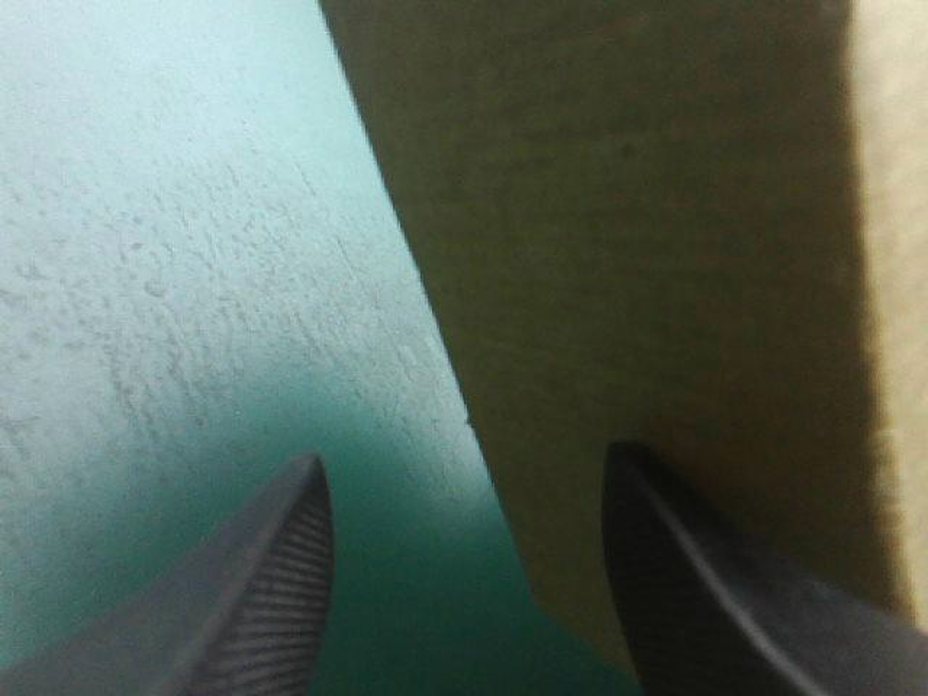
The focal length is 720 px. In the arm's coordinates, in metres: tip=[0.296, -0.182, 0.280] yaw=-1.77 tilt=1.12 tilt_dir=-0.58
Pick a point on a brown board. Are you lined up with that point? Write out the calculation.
Brown board: pixel (622, 245)
Where the gripper would land if lowered straight down: (467, 500)
Error right in the image ≈ -0.004 m
Error up in the image ≈ 0.022 m
Image right, in the arm's axes = (cos(yaw), sin(yaw)) = (cos(-1.77), sin(-1.77)) = (-0.198, -0.980)
Image up, in the arm's axes = (-sin(yaw), cos(yaw)) = (0.980, -0.198)
Move = error right · image right + error up · image up = -0.004 · (-0.198, -0.980) + 0.022 · (0.980, -0.198) = (0.022, 0.000) m
New position = tip + move = (0.296, -0.182) + (0.022, 0.000) = (0.318, -0.182) m
Length of the move = √(0.022² + 0.000²) = 0.022 m
Lined up (within 0.02 m)? 0.022 ≥ 0.02, so no
